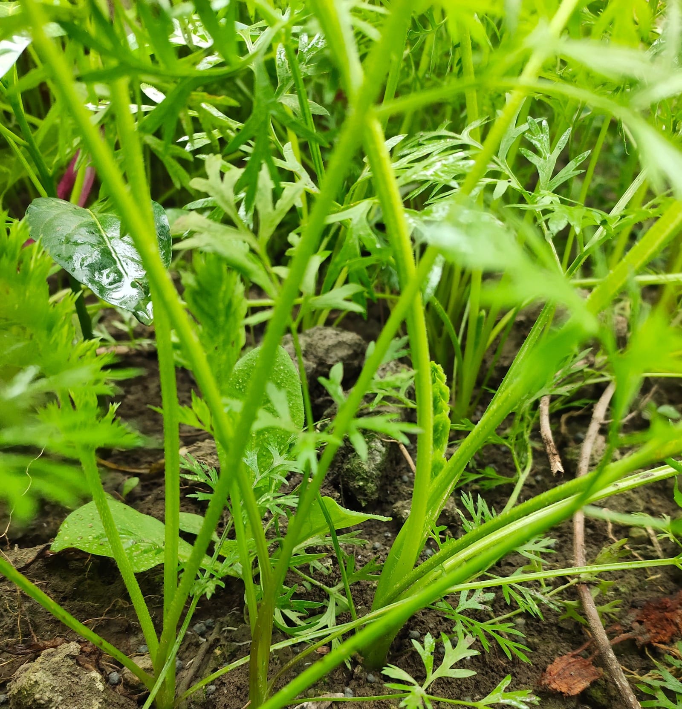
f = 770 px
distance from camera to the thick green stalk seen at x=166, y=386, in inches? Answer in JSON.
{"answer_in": 9.6}
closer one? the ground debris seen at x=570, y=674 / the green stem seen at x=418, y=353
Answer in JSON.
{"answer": "green stem"}
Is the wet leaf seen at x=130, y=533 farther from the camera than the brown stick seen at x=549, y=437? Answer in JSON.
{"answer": false}
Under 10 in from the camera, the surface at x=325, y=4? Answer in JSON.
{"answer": true}
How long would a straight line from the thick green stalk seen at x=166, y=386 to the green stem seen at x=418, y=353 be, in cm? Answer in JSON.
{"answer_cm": 8.1}
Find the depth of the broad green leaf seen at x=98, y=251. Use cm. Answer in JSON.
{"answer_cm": 29.4}
